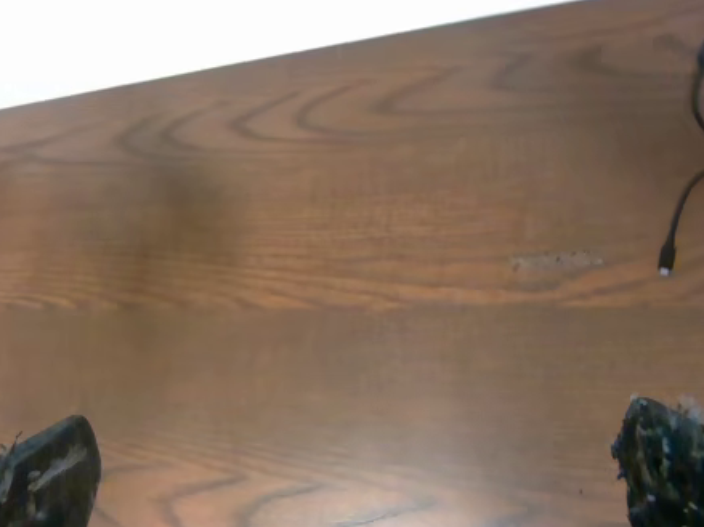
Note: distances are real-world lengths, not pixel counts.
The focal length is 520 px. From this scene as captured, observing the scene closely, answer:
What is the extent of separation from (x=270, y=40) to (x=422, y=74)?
21.3 cm

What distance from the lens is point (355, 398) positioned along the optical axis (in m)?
0.526

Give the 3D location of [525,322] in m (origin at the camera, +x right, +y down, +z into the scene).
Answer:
(0.164, 0.056, 0.496)

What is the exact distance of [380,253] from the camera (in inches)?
22.25

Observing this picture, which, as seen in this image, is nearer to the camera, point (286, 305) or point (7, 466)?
point (7, 466)

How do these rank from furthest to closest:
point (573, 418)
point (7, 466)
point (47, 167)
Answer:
point (47, 167) > point (573, 418) > point (7, 466)

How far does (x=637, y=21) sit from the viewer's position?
1.816ft

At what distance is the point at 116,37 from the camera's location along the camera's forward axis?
2.293 feet

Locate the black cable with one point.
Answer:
(696, 95)

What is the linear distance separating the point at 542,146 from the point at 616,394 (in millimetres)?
255

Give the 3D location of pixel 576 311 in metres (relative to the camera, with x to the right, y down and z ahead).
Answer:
(0.208, 0.045, 0.484)

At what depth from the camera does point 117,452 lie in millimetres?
594

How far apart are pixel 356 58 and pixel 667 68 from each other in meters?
0.345

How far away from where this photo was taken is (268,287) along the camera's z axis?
0.597 metres

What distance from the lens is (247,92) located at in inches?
27.61

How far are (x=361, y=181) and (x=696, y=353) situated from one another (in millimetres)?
366

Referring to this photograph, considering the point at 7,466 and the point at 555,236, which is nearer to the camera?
the point at 7,466

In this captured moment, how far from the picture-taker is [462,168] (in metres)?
0.565
